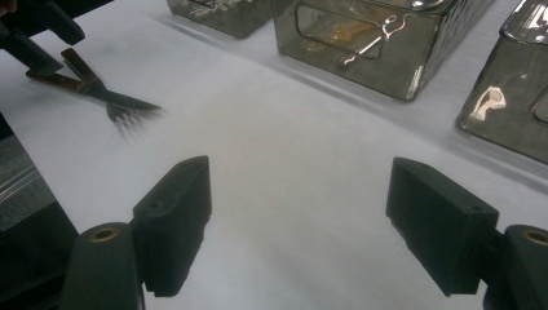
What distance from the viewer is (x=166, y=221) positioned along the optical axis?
0.214 feet

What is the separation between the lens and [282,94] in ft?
0.866

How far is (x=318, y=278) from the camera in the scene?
0.536 feet

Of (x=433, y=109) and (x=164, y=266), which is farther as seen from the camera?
(x=433, y=109)

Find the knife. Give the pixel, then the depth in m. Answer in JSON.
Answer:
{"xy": [119, 98], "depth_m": 0.288}

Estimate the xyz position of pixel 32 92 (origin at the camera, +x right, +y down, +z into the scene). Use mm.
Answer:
(-273, -71, 316)

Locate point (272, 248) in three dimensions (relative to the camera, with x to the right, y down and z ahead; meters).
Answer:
(-0.001, 0.059, 0.177)

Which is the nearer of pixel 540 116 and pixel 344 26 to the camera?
pixel 540 116

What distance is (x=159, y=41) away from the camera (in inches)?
13.80

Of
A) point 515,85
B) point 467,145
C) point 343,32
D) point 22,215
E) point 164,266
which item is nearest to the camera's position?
point 164,266

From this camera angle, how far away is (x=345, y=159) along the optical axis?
0.692ft

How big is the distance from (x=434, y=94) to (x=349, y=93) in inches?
2.80

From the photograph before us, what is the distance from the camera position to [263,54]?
307 mm

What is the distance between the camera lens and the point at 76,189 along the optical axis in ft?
0.737

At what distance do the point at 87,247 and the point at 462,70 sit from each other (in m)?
0.302

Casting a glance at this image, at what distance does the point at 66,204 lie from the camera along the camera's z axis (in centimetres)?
21.7

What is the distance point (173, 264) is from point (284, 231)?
12.0cm

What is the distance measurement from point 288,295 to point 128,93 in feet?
0.835
